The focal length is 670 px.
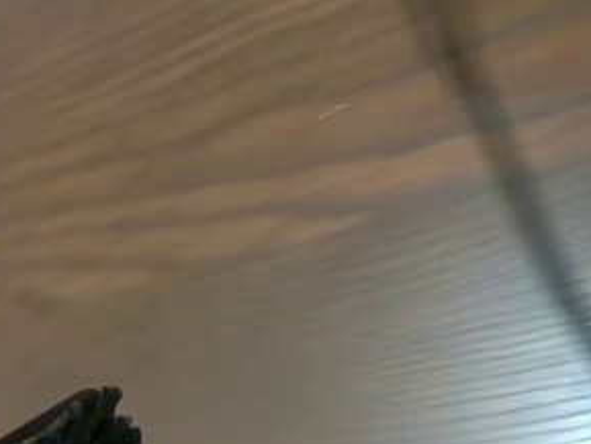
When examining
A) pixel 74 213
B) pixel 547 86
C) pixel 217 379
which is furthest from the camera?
pixel 74 213

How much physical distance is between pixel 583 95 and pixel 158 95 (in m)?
0.17

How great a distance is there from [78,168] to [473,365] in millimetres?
197

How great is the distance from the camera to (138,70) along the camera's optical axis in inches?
11.52

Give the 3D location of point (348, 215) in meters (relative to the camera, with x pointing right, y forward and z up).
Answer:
(0.021, 0.255, 0.002)

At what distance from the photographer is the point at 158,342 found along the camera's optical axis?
0.32 m

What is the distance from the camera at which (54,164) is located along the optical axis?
330 millimetres

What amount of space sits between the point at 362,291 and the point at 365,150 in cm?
5.5

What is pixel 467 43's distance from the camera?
0.22m

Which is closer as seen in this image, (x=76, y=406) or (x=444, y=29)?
(x=76, y=406)

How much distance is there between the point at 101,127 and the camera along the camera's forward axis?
31.0cm

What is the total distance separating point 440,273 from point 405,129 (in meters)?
0.05

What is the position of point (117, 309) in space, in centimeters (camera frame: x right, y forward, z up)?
(-7.9, 33.0, -4.0)

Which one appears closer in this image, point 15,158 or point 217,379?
point 217,379

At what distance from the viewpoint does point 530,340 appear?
228 millimetres

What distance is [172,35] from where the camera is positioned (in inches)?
11.01

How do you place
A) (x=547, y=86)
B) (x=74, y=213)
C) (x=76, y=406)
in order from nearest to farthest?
(x=76, y=406)
(x=547, y=86)
(x=74, y=213)

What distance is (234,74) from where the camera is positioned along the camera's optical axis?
268 millimetres

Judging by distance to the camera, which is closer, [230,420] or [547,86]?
[547,86]

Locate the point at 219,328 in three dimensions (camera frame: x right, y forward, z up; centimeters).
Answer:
(-3.0, 30.1, -4.5)

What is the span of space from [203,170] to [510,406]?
0.15 metres

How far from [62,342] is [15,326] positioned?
0.03 m

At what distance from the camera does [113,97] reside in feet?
0.99
